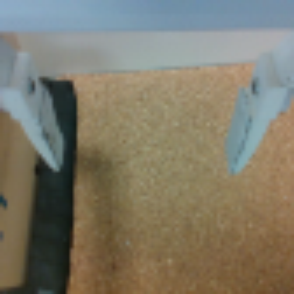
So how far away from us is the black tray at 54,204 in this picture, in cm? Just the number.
27.7
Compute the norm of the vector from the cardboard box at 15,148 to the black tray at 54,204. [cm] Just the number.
15.6
